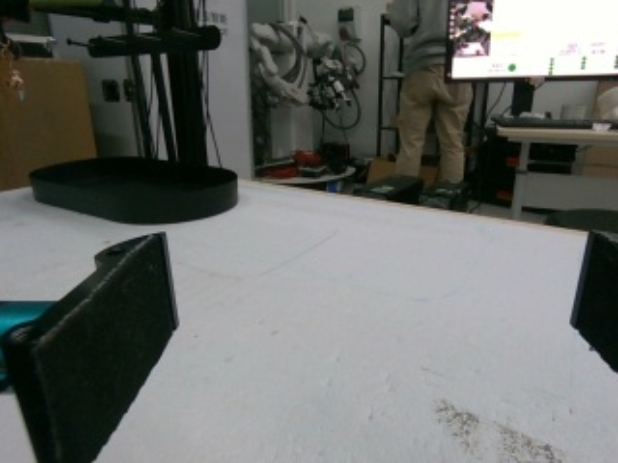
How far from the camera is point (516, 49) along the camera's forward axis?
4.909 ft

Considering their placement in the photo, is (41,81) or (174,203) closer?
(174,203)

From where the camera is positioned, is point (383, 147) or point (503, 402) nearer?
point (503, 402)

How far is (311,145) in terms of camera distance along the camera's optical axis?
360.5 centimetres

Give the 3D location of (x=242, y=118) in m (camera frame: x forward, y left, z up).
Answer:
(2.668, 0.417, 0.713)

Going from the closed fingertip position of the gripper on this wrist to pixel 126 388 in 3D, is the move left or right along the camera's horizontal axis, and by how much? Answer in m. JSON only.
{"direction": "left", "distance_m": 0.046}

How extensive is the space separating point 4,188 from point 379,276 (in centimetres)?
201.7

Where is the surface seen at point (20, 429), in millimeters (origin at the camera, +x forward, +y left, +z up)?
(178, 119, -82)

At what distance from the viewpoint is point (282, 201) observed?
50.7 centimetres

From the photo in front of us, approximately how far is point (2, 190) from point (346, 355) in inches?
81.38

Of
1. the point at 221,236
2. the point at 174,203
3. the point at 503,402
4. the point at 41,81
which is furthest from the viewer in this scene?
the point at 41,81

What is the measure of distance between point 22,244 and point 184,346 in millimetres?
249

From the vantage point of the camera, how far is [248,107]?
268.3cm

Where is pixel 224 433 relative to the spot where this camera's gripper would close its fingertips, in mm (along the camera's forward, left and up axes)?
(60, 48, -76)

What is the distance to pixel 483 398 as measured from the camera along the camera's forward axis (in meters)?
0.185

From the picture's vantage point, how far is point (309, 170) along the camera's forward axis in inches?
126.29

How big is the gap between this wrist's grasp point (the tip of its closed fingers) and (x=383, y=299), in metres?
0.171

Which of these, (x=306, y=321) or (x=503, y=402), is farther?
(x=306, y=321)

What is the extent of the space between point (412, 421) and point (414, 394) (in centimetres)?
1.7

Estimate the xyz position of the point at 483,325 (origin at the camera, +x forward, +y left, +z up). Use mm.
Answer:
(241, -102, -55)

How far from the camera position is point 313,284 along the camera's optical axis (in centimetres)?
29.7

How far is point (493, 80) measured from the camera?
5.155 ft

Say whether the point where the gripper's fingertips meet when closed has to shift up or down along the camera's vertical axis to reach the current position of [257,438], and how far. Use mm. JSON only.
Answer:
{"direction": "down", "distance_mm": 77}

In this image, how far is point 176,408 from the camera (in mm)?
187

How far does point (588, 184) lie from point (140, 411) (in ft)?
6.104

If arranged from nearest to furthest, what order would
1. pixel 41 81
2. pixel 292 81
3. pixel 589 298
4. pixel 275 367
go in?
pixel 589 298
pixel 275 367
pixel 41 81
pixel 292 81
